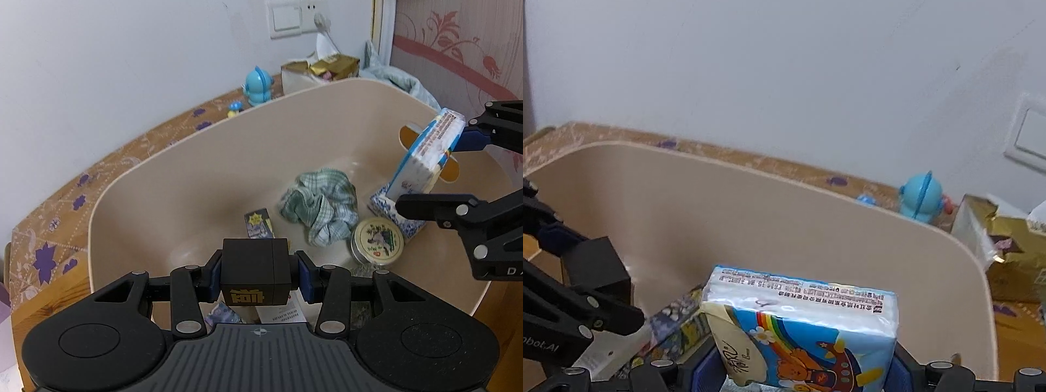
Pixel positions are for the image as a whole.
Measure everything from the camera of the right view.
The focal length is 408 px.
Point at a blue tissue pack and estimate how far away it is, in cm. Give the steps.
Pixel: (807, 334)
Opposite edges: (707, 321), (894, 350)
Size in the image = sqrt((894 - 707)^2 + (350 - 321)^2) = 189 px
Real size ≈ 5.7 cm
Depth = focal length * real size / size in the image = 408 * 5.7 / 189 = 12.3 cm
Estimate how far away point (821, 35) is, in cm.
44.5
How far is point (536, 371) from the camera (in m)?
0.243
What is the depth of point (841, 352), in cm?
11.7
